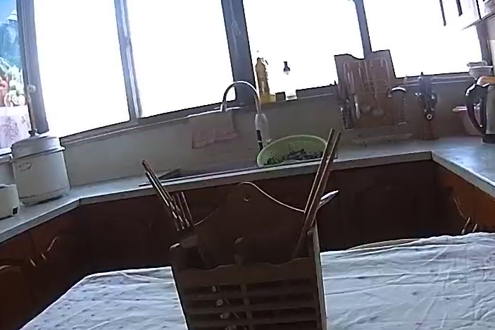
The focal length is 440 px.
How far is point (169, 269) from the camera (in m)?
0.786
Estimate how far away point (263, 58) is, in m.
2.016
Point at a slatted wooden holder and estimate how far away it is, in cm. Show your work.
Position in the image: (257, 311)
Edges: (184, 314), (323, 295)
Apparent span = sqrt((323 - 184)**2 + (314 - 295)**2) = 140 px
True span ~ 14.6 cm
Distance = focal length * true span / apparent span = 440 * 14.6 / 140 = 45.9 cm
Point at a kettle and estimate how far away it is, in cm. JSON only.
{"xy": [488, 98], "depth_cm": 143.6}
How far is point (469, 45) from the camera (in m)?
1.980
